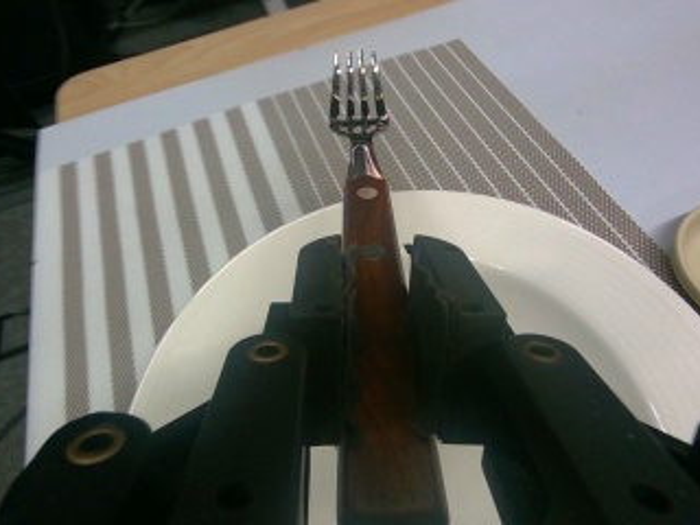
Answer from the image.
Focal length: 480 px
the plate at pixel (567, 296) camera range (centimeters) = 19.0
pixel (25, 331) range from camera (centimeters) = 96.3
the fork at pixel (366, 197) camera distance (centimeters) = 15.5
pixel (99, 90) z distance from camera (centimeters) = 38.0
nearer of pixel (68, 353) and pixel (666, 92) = pixel (68, 353)
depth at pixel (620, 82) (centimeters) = 29.9
